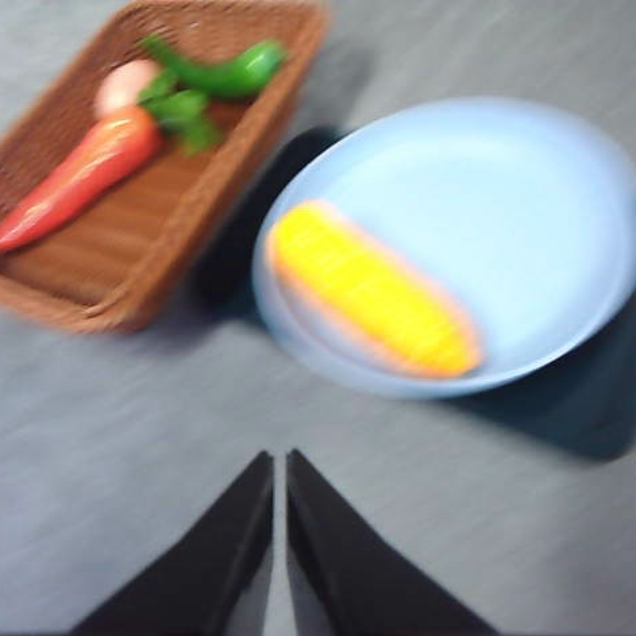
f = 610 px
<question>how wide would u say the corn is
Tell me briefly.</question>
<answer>Around 46mm, I'd say.</answer>
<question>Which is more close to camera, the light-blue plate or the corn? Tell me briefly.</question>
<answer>Closer: the corn</answer>
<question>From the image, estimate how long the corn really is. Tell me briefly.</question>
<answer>Around 132mm long.</answer>
